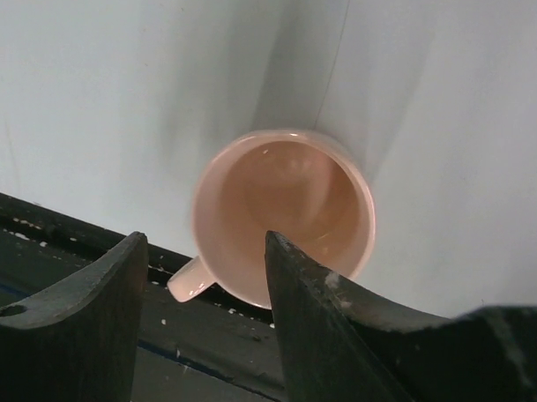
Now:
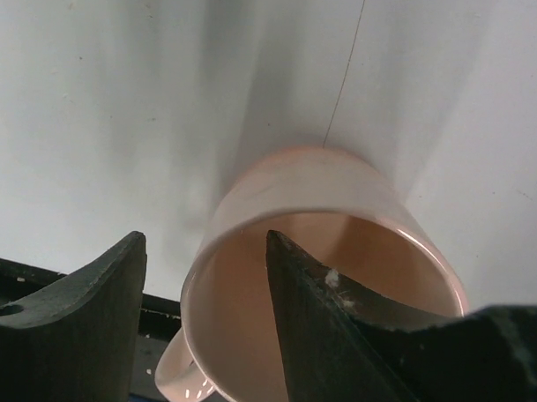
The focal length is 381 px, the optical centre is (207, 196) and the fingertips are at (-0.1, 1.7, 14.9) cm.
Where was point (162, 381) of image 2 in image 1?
[173, 278]
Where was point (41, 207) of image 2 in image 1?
[99, 177]
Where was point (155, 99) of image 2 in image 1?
[193, 97]
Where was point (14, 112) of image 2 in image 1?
[94, 103]
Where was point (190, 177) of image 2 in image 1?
[212, 156]
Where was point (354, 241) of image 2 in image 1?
[333, 205]
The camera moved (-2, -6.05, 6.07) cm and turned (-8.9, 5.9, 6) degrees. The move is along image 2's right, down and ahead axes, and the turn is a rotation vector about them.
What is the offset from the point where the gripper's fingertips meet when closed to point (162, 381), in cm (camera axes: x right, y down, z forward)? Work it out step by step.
In image 1: (173, 278)
Lens distortion: small
With the camera's turn undone = (173, 278) rotated by (8.9, -5.9, -6) degrees = (140, 223)
Parallax in y = 223 - 381 = -158 px
Pixels from centre = 223 - 196 = 27 px
Depth = (focal length * move down - pixels from centre * move ahead) / parallax = (381 * (-6.05) - 27 * 6.07) / (-158) = (-2305.05 - 163.89) / (-158) = -2468.94 / (-158) = 15.6 cm
Right of the camera = (x - centre x) * depth / focal length = (162 - 207) * 15.6 / 381 = -1.8 cm
Down from the camera = (y - centre y) * depth / focal length = (381 - 196) * 15.6 / 381 = 7.6 cm
Offset = (right, down, depth) - fingertips = (-1.8, 7.6, 15.6) - (-0.1, 1.7, 14.9) = (-1.7, 5.9, 0.7) cm
Would the fingertips close on that exact spot? no
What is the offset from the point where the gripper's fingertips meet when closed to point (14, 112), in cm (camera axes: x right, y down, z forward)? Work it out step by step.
In image 1: (94, 103)
Lens distortion: small
With the camera's turn undone = (94, 103) rotated by (8.9, -5.9, -6) degrees = (29, 48)
Parallax in y = 48 - 112 = -64 px
Pixels from centre = 48 - 196 = -148 px
Depth = (focal length * move down - pixels from centre * move ahead) / parallax = (381 * (-6.05) - (-148) * 6.07) / (-64) = (-2305.05 - (-898.36)) / (-64) = -1406.69 / (-64) = 22.0 cm
Right of the camera ≈ -11.3 cm
Down from the camera ≈ -4.9 cm
Offset = (right, down, depth) - fingertips = (-11.3, -4.9, 22.0) - (-0.1, 1.7, 14.9) = (-11.2, -6.6, 7.1) cm
Would the fingertips close on that exact spot? no
